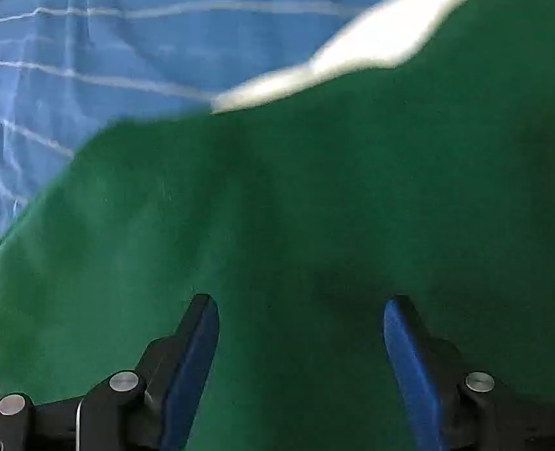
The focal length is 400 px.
depth excess of the point at (212, 99) over the point at (480, 439) = 239 millimeters
the point at (68, 406) depth (from camera) = 79 millimeters
foreground pick, the point at (173, 446) vs the point at (495, 135) = the point at (173, 446)
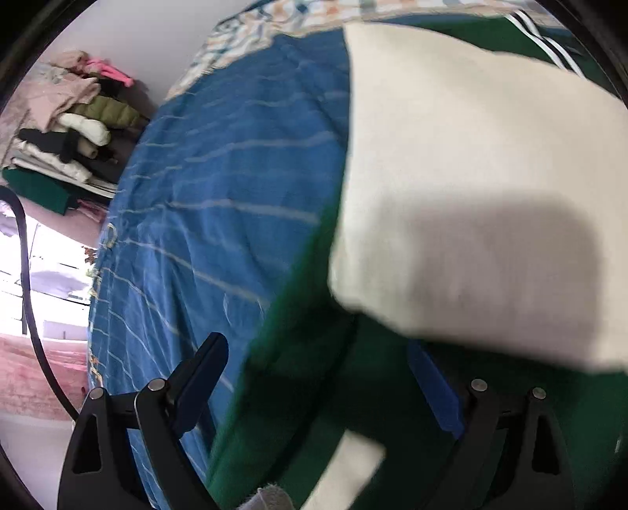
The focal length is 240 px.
the point at (330, 75) depth (from camera) = 198 millimeters
foreground pick, the bed at pixel (220, 204) vs the point at (225, 329) = the point at (225, 329)
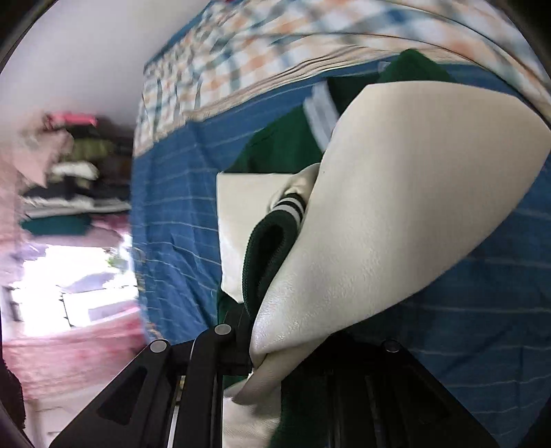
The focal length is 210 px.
the striped cuff at pixel (289, 207) depth (from camera) = 87 millimeters
foreground pick, the point at (96, 225) vs the point at (159, 346) = the point at (159, 346)
